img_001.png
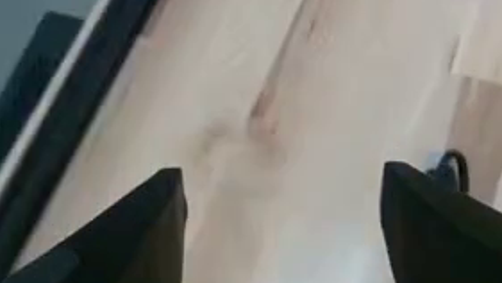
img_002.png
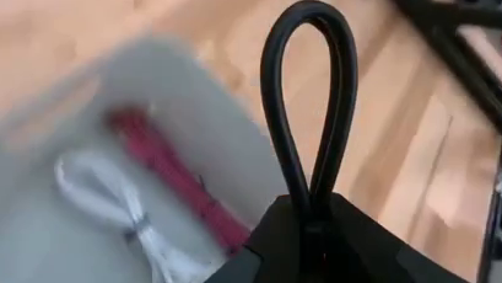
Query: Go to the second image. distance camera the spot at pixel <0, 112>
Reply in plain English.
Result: Its depth is about 237 mm.
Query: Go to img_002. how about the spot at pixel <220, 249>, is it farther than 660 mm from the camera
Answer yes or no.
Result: No
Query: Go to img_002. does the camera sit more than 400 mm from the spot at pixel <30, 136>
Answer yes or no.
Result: No
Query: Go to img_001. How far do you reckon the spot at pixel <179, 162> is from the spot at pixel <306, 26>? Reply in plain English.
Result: It's about 106 mm.
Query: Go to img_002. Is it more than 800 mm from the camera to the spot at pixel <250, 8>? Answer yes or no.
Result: No
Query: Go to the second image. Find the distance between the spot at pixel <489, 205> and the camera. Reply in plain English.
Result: Roughly 477 mm.
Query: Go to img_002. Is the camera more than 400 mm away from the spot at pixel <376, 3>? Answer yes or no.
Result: Yes
